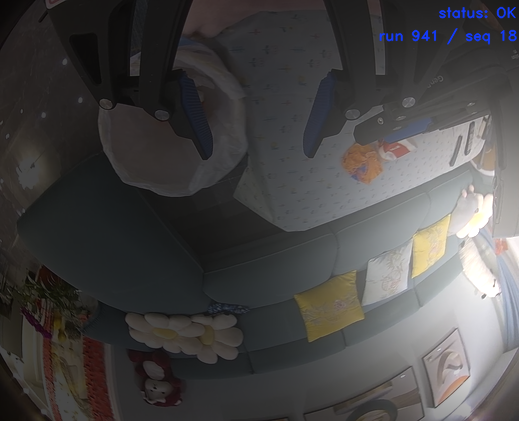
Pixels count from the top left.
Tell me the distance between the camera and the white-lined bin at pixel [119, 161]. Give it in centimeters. 29.5 cm
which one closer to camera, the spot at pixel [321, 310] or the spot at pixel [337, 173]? The spot at pixel [337, 173]
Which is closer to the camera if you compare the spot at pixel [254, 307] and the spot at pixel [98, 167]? The spot at pixel [98, 167]
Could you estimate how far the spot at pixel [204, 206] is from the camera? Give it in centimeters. 103.7 cm
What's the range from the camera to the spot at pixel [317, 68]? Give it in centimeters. 27.5 cm
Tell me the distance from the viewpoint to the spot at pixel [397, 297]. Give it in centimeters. 116.8 cm
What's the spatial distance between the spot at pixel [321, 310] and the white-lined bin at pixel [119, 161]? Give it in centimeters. 124.9 cm
